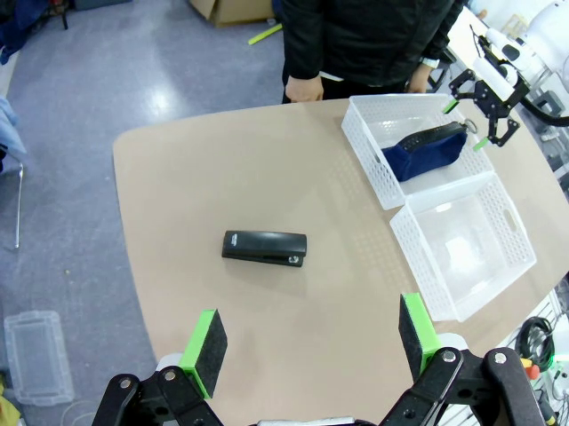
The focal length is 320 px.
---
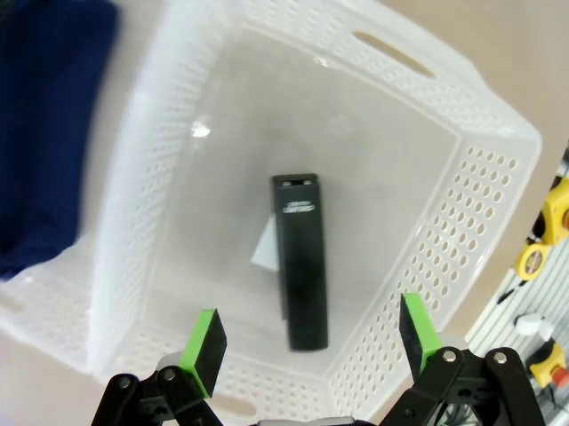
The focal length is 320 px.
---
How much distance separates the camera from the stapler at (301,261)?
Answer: About 19.8 centimetres
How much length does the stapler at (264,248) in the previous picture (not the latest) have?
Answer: About 11.3 centimetres
